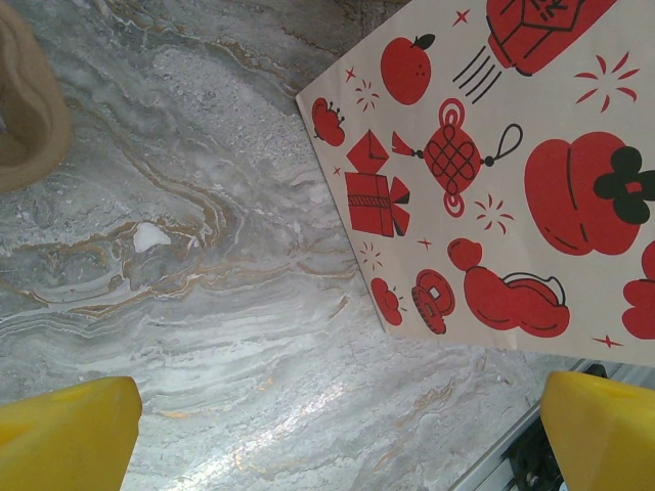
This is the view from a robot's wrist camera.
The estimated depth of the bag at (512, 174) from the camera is 20.4 cm.
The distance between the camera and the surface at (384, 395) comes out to 33.4 cm.
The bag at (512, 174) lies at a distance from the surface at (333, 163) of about 14.4 cm.
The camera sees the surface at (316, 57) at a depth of 33.5 cm.
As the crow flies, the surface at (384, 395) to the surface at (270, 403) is 10.2 cm.
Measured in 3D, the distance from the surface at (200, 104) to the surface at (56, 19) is 9.2 cm.
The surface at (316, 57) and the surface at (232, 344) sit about 24.0 cm from each other.
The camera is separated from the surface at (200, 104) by 28.0 cm.
